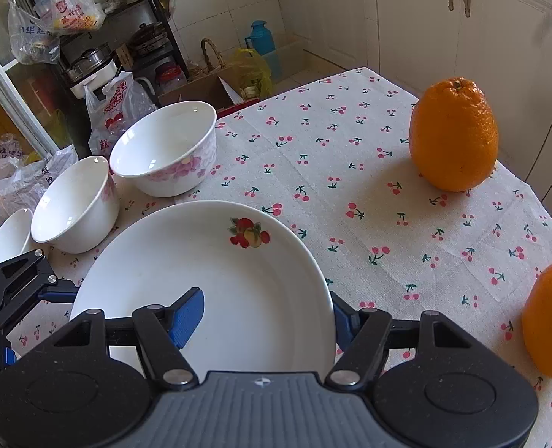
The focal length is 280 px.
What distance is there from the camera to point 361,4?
0.854 m

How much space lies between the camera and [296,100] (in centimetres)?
32.5

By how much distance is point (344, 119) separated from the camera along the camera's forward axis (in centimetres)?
28.6

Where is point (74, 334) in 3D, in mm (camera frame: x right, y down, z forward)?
(-63, 34, 67)

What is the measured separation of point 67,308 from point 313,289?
243mm

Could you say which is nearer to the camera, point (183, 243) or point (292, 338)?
point (292, 338)

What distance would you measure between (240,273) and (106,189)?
163 mm

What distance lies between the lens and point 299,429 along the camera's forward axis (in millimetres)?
42

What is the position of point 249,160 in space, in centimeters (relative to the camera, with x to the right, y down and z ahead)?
(-2.6, -6.3, 27.5)

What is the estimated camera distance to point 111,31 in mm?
1080

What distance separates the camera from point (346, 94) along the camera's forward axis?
0.313 m

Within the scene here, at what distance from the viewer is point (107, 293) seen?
0.155 meters

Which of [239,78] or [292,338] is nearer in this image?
[292,338]

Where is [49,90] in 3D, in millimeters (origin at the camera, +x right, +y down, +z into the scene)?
(-1097, -670, 942)

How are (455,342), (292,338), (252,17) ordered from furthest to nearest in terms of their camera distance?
(252,17), (292,338), (455,342)

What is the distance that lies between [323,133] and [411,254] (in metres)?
0.152

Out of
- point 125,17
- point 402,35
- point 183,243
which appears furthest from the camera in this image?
point 125,17

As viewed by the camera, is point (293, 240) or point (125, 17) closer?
point (293, 240)

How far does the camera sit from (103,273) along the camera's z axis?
0.157m

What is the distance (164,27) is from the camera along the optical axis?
1.092m

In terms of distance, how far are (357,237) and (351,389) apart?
160mm

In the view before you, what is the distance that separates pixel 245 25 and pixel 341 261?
1.737m

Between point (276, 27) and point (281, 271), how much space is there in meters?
1.837
